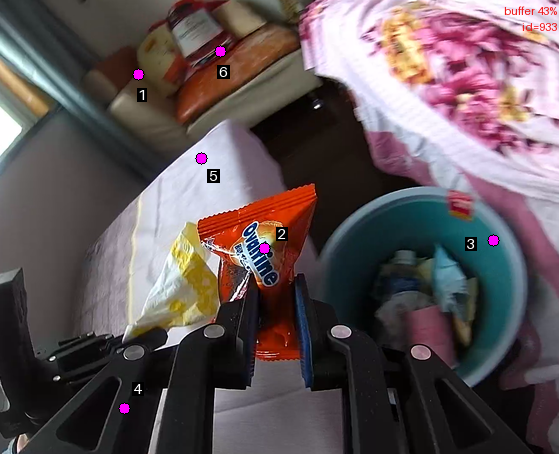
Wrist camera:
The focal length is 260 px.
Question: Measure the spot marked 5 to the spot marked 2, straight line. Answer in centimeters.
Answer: As the crow flies, the spot marked 5 to the spot marked 2 is 39.8 cm.

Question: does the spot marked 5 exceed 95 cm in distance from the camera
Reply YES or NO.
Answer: NO.

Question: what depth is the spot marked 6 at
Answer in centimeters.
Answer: The depth of the spot marked 6 is 106.3 cm.

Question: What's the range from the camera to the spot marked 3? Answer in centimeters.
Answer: In this image, the depth of the spot marked 3 is roughly 21.4 cm.

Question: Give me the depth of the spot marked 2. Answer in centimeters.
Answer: The distance from the camera to the spot marked 2 is 10.7 cm.

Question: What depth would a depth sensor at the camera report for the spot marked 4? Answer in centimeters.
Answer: Along the camera's viewing axis, the spot marked 4 is 4.2 cm out.

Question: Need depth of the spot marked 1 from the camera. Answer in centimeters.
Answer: In this image, the depth of the spot marked 1 is roughly 107.8 cm.

